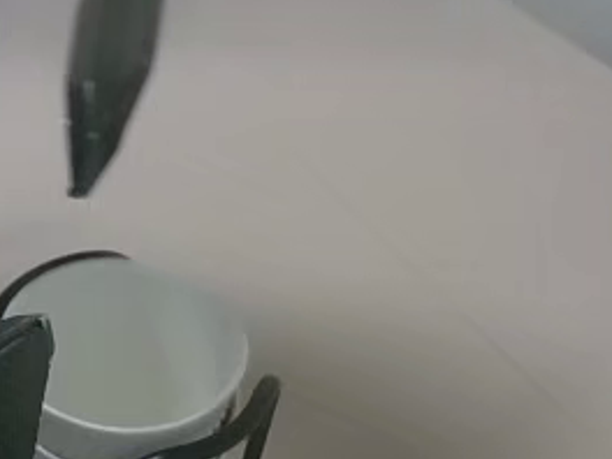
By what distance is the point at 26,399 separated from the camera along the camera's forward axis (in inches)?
3.64

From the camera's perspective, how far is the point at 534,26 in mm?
908

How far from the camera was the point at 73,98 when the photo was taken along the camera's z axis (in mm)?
226

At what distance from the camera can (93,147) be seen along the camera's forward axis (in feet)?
0.758

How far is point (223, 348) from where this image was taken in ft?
0.840
